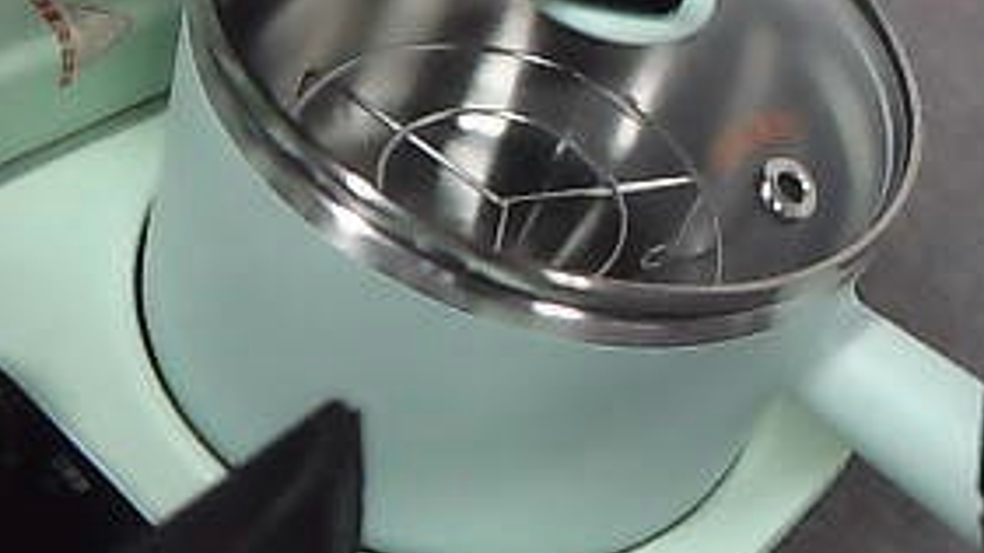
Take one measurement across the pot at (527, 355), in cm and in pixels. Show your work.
Actual size ≈ 16.3 cm
Edge pixels: (150, 232), (911, 170)
Size in the image = √((911 − 150)² + (232 − 170)²) = 764 px
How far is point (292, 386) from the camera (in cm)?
31.1
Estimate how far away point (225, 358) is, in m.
0.321
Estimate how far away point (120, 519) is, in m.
0.316
